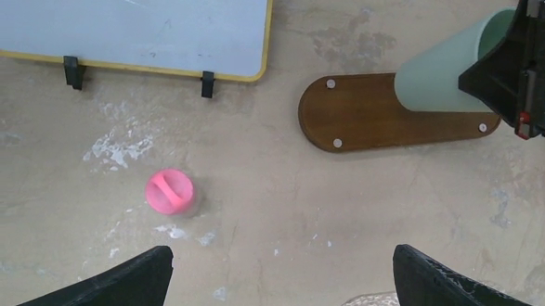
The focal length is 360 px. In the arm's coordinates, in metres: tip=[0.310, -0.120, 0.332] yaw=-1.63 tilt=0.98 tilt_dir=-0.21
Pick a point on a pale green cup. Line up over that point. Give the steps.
Pale green cup: pixel (425, 82)
Going straight down, the gripper lands at: (236, 243)
Gap right in the image ≈ 0.184 m
Gap up in the image ≈ 0.170 m
Image right, in the arm's axes = (cos(yaw), sin(yaw)) = (cos(-1.63), sin(-1.63)) = (-0.059, -0.998)
Image up, in the arm's axes = (-sin(yaw), cos(yaw)) = (0.998, -0.059)
Move = gap right * image right + gap up * image up = 0.184 * (-0.059, -0.998) + 0.170 * (0.998, -0.059) = (0.159, -0.194) m
Target = tip + move = (0.310, -0.120) + (0.159, -0.194) = (0.469, -0.314) m
Length of the move = sqrt(0.159^2 + (-0.194)^2) = 0.251 m
Lined up before the move (within 0.02 m)? 0.251 >= 0.02, so no
